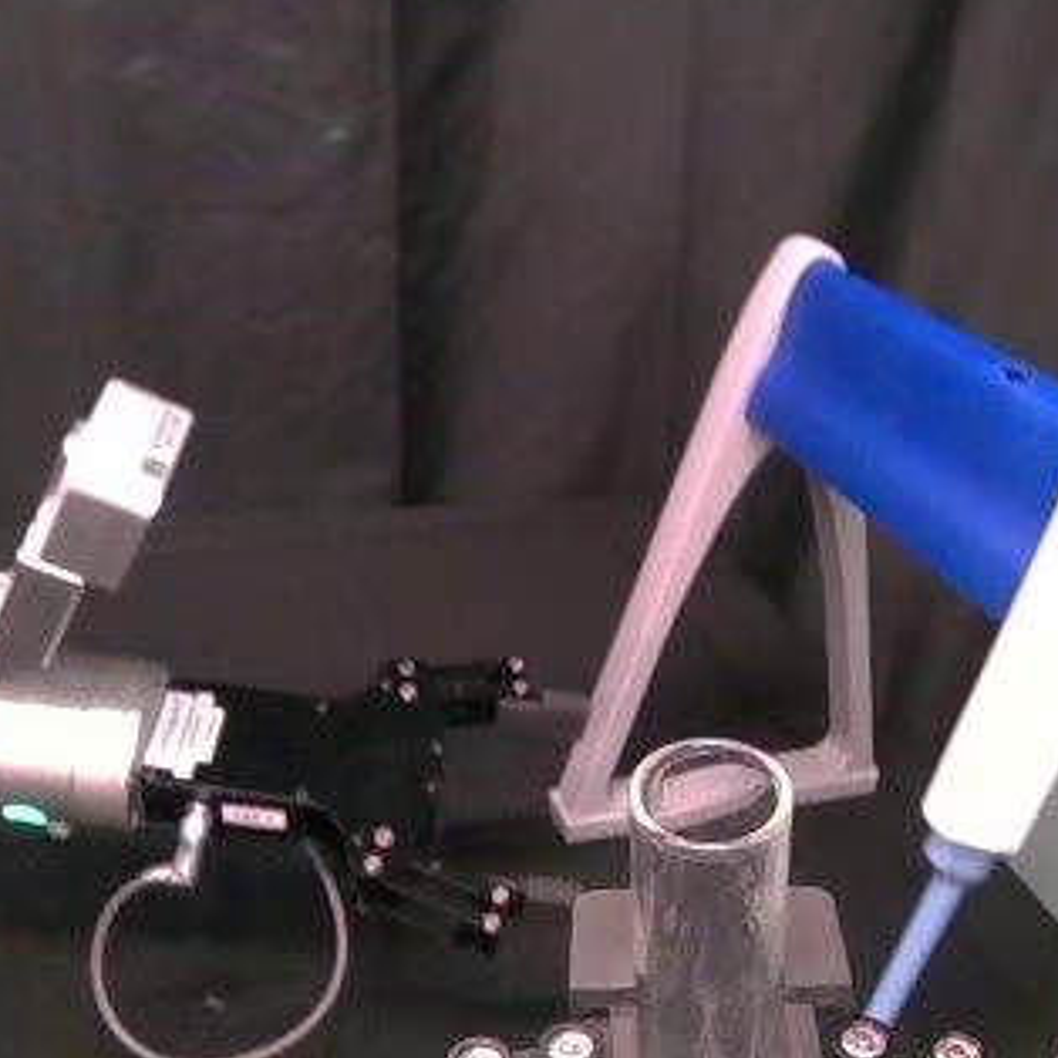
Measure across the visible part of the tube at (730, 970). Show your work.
True size ≈ 1.5 cm
Endpoints: (638, 970), (783, 970)
Size in pixels = 783 - 638 = 145 px
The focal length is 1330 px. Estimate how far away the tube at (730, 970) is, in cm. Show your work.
Depth = focal length × true size / size in pixels = 1330 × 1.5 / 145 = 13.8 cm
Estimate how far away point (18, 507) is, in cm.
85.9
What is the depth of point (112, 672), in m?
0.446
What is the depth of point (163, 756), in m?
0.440
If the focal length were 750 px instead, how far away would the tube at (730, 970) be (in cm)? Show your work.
Depth = focal length × true size / size in pixels = 750 × 1.5 / 145 = 7.8 cm
